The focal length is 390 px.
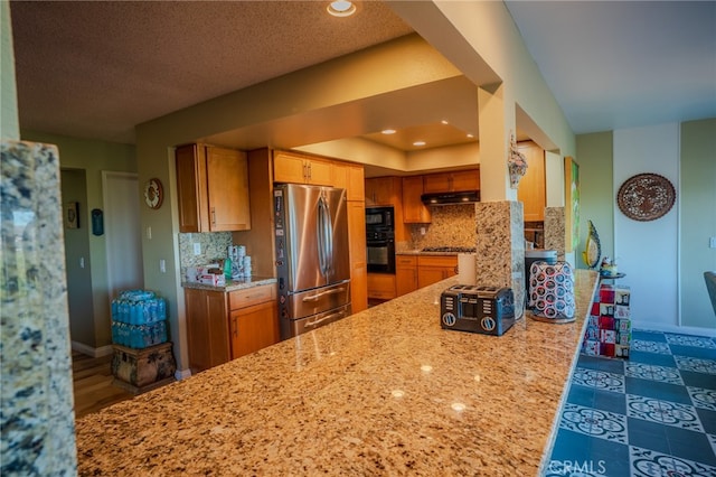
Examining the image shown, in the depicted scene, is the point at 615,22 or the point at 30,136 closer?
the point at 615,22

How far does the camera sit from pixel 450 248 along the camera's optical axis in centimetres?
593

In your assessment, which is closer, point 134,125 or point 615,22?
point 615,22

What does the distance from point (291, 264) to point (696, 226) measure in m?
4.54

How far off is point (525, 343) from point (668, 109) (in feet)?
12.7

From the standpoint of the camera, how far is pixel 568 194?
3.93 m

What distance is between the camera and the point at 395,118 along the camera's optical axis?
2.57 meters

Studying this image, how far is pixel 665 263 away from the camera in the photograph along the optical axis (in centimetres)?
457

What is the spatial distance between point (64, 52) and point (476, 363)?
254 centimetres

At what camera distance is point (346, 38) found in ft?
6.62

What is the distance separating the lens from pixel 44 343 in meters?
0.37

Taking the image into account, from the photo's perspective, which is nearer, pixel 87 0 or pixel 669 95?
pixel 87 0

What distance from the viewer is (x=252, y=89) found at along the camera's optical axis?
265 centimetres

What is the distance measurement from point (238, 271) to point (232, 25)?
7.57ft

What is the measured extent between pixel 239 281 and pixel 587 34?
9.87 feet

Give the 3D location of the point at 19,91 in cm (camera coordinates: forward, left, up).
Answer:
(266, 232, 101)

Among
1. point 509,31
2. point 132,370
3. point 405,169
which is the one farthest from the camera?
point 405,169

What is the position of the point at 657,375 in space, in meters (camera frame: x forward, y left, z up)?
(3.31, -2.56, -1.17)

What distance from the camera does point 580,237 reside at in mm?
4980

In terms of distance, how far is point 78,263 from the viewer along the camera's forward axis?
4.34 metres

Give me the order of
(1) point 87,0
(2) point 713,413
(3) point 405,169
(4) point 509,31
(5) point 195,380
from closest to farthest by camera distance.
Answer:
(5) point 195,380 < (1) point 87,0 < (4) point 509,31 < (2) point 713,413 < (3) point 405,169

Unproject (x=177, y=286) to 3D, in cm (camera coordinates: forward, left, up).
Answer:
(341, 159, -42)

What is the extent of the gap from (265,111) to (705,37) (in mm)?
2711
